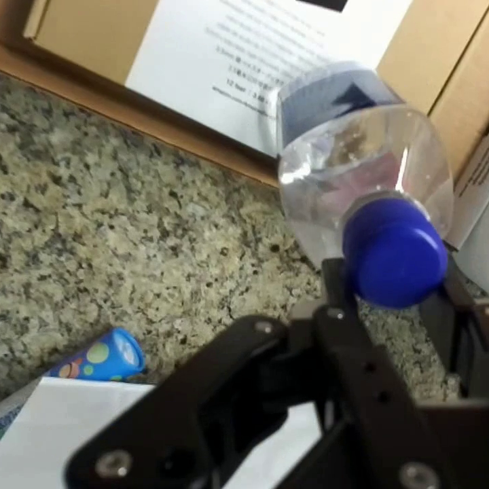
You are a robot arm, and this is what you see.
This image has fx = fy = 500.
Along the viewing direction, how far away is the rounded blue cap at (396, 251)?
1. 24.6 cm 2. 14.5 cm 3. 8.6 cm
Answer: 2
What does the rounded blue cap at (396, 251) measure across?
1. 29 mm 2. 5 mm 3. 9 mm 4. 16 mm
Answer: 1
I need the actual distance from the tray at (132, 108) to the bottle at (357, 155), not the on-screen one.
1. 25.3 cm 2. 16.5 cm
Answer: 2
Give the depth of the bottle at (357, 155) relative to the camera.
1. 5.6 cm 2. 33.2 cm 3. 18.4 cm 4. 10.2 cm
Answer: 3
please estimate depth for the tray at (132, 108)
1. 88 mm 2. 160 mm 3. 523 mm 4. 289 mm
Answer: 4
